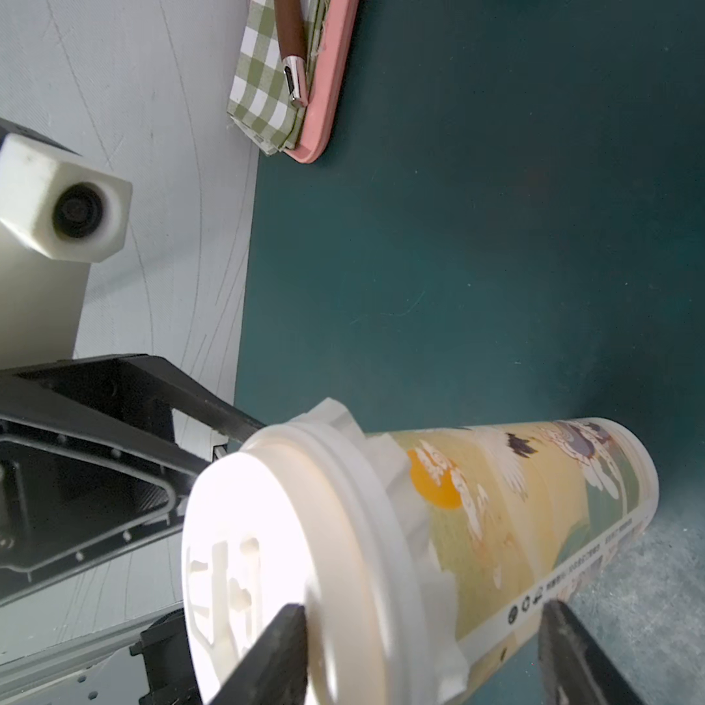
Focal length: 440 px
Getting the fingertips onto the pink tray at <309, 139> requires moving 10 centimeters to the left, 10 centimeters up and 40 centimeters forward.
